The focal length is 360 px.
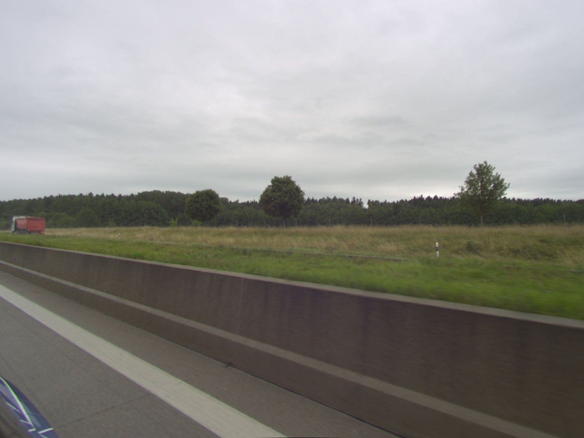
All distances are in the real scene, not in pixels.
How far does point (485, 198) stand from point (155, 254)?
3883cm

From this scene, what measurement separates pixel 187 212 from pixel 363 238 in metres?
44.9

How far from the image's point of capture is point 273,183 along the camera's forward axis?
53.2 meters

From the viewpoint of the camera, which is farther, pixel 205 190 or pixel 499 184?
pixel 205 190

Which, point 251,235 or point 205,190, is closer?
point 251,235

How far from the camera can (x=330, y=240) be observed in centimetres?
3358

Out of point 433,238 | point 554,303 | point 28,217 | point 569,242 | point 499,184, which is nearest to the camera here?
point 554,303

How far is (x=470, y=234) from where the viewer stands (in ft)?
89.9

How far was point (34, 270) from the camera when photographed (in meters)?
9.56

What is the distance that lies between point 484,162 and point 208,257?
38.3 m

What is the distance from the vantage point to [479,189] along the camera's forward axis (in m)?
37.5

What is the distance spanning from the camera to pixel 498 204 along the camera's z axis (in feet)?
120

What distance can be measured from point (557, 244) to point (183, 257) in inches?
919

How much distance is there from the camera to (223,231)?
47370 mm

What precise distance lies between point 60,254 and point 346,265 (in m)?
6.72

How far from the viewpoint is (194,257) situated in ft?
24.5

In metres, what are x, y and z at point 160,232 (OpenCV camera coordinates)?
(-20.61, 2.02, 58.08)

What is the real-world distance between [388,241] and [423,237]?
2.77 m

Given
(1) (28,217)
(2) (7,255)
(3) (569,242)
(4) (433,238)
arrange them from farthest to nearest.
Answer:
(1) (28,217)
(4) (433,238)
(3) (569,242)
(2) (7,255)

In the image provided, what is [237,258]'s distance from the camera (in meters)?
7.16

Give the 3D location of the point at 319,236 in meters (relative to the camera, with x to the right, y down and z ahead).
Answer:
(2.79, 1.68, 36.00)

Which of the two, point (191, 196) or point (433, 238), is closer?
point (433, 238)

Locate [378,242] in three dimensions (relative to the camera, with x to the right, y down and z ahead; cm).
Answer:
(694, 186, 2898)
